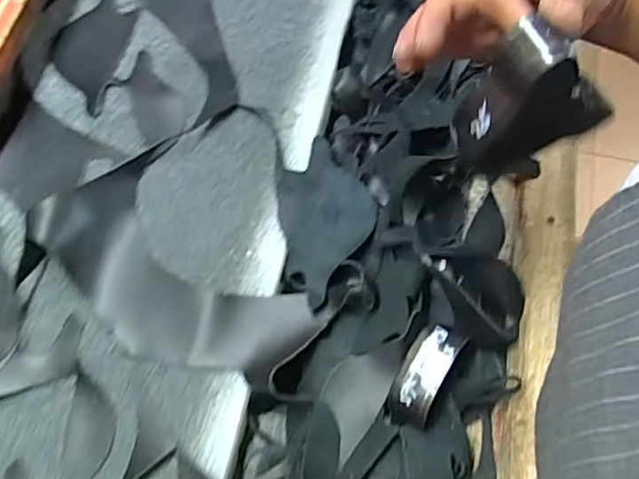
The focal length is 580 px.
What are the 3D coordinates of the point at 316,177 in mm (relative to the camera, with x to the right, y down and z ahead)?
(-3, -55, 510)

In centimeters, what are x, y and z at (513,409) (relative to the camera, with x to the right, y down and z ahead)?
(14.0, 12.3, 42.2)

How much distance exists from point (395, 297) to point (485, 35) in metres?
0.201

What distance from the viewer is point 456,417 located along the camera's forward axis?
0.435 meters

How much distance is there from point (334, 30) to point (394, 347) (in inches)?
12.84

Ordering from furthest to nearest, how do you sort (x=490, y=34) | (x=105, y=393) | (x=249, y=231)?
(x=249, y=231) > (x=105, y=393) > (x=490, y=34)

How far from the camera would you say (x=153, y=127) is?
0.532m

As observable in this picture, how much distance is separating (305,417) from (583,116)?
0.939 feet

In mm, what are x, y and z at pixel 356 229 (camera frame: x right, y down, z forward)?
(30, -8, 476)

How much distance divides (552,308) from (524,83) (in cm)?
20.0

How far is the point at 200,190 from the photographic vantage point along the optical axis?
51.2cm

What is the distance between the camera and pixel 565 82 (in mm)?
320

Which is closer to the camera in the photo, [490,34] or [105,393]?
[490,34]

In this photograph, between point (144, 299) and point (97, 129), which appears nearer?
point (144, 299)

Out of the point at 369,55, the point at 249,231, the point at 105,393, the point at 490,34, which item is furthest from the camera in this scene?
the point at 369,55

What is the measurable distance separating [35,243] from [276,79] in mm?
261

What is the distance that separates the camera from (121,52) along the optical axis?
22.29 inches

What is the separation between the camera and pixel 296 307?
0.458m

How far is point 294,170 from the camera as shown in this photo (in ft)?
1.679

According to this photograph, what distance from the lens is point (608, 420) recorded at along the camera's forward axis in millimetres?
240

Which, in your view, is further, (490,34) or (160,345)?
(160,345)

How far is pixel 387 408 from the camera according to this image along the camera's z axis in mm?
432

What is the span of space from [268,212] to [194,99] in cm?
13.6
